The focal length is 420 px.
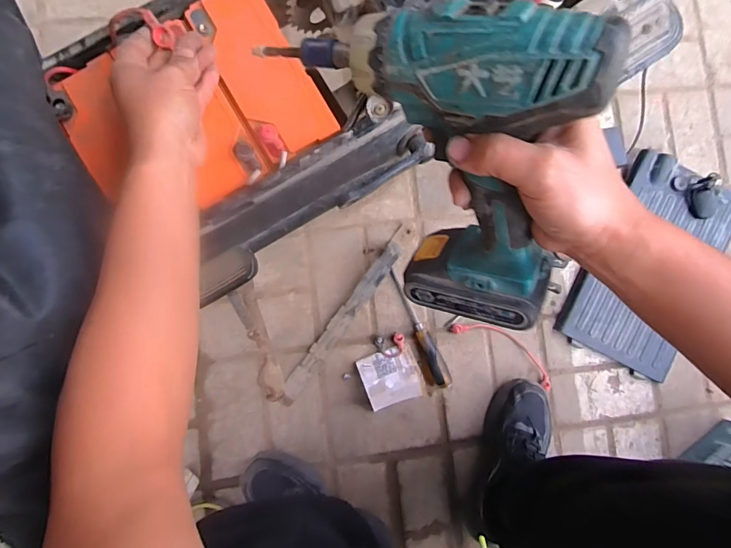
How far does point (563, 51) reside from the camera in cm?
19.6

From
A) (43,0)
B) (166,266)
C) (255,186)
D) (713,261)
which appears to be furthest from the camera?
(43,0)

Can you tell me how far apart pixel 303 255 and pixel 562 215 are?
528 mm

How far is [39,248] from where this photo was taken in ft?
0.993

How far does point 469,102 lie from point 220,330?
0.589 m

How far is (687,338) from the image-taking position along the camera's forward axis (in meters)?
0.271

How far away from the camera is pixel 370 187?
1.418 ft

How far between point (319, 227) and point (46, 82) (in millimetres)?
403

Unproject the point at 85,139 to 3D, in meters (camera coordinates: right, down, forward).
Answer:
(-0.271, -0.131, 0.405)

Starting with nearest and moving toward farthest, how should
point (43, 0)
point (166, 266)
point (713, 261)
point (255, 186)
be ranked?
point (713, 261), point (166, 266), point (255, 186), point (43, 0)

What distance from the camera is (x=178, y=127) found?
0.320 meters

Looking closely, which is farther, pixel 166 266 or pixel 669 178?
pixel 669 178

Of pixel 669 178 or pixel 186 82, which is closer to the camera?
pixel 186 82

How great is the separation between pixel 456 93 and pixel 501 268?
127 millimetres

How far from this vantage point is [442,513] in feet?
2.316

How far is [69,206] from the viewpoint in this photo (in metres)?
0.327

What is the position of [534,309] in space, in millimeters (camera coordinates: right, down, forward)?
(121, 25, 301)

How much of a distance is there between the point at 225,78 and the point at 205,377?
0.476m

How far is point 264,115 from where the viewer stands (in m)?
0.404

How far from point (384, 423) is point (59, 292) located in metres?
0.538

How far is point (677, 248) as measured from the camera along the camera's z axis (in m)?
0.237

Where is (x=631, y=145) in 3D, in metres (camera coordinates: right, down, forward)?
(0.483, -0.233, 0.759)

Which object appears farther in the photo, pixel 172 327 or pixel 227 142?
pixel 227 142
